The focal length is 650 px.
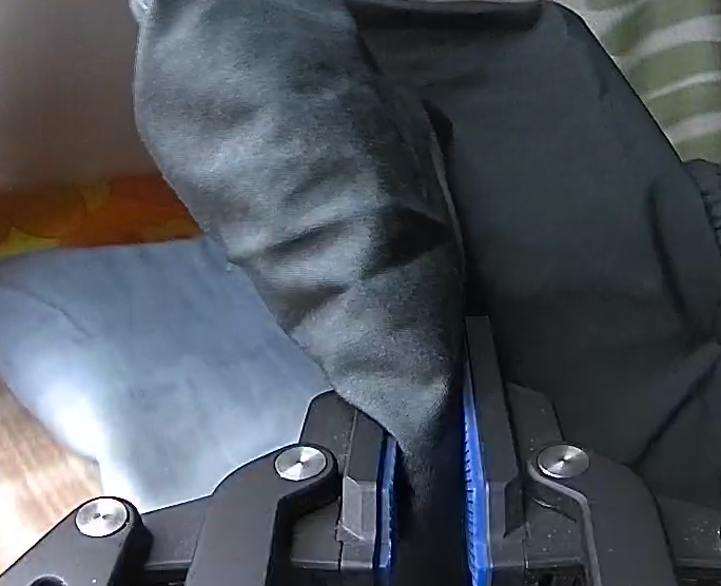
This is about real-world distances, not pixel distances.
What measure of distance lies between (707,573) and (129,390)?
203 mm

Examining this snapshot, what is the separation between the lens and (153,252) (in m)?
0.28

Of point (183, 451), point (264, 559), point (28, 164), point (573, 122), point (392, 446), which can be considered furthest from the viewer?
point (28, 164)

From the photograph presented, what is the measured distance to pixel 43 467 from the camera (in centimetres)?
23.3

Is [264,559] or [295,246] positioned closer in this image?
[264,559]

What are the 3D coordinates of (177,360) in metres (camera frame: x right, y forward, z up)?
(-0.071, 0.246, -0.028)

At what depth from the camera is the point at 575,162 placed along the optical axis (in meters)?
0.18

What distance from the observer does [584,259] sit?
169mm

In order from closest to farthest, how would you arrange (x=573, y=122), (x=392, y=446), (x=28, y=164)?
(x=392, y=446), (x=573, y=122), (x=28, y=164)

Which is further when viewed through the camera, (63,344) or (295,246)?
(63,344)

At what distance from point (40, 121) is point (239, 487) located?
292mm

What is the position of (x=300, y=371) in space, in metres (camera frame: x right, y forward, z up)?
(-0.025, 0.276, -0.034)

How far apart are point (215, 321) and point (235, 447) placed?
5.8 centimetres

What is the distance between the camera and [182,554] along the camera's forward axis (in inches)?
2.97

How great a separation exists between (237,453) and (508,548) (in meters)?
0.17

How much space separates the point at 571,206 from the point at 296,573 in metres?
0.13

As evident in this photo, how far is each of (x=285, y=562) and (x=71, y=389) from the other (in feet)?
0.57

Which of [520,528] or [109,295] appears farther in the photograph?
[109,295]

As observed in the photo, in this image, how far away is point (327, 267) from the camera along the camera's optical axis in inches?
4.31

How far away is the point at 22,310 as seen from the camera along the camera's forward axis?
23.2 cm

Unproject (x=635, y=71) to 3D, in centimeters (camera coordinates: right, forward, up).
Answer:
(22.7, 48.0, 17.9)

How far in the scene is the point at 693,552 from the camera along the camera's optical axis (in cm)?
6.8

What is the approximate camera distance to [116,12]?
28.8 cm
